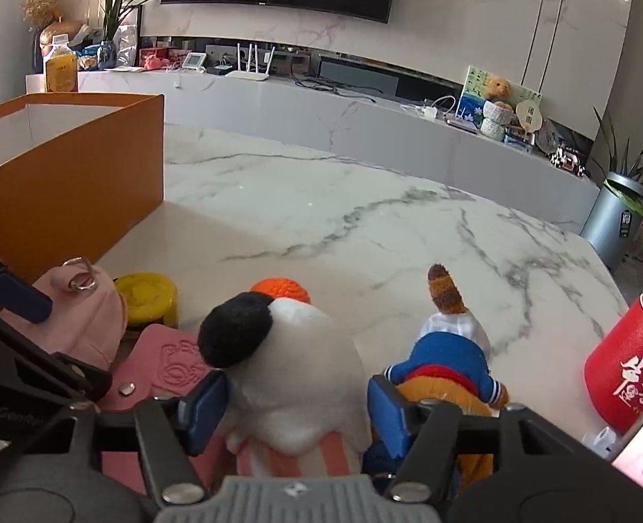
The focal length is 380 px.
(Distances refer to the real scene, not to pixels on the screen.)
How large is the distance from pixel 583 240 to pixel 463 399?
542 millimetres

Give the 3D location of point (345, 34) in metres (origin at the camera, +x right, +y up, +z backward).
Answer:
(0.132, 1.128, -1.687)

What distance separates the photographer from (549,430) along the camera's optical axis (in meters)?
0.07

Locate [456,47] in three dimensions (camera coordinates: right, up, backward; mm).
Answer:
(659, 1040, -1589)

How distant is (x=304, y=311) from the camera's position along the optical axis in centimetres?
14.3

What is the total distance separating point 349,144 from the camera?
5.683 ft

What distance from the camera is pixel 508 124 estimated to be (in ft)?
5.24

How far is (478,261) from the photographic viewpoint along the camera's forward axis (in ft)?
1.32

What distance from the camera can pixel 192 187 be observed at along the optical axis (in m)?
0.43

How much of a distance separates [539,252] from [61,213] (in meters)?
0.53

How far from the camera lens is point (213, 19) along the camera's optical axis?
1.75 metres

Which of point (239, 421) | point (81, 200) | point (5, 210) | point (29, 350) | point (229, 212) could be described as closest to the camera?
point (29, 350)

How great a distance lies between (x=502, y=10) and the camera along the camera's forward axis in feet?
4.65

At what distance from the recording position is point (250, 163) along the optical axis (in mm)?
512

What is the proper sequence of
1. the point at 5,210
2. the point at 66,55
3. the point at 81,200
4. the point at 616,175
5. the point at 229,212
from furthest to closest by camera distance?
the point at 616,175
the point at 66,55
the point at 229,212
the point at 81,200
the point at 5,210

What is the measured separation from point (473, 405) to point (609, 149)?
6.743 ft

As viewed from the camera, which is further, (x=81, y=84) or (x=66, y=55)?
(x=81, y=84)

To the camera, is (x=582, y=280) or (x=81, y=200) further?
(x=582, y=280)

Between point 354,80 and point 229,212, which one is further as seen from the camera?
point 354,80

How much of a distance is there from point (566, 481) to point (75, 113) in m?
0.48

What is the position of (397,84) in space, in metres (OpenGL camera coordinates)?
(0.397, 0.912, -1.815)

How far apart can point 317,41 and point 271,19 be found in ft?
0.89

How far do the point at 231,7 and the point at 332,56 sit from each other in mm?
608
